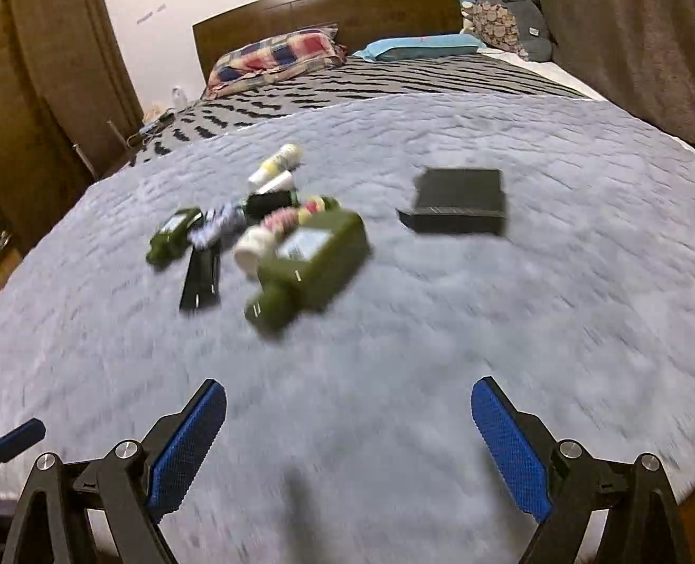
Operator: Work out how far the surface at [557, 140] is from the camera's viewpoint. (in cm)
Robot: 36.9 centimeters
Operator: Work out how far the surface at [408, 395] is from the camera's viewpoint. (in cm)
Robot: 15.7 centimeters
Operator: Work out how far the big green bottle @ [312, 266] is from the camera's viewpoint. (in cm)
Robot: 20.1 centimeters
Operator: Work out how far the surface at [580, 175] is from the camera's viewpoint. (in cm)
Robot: 29.1 centimeters
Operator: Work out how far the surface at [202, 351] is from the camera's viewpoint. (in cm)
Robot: 21.0 centimeters
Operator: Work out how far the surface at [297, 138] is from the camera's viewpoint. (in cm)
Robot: 49.1 centimeters
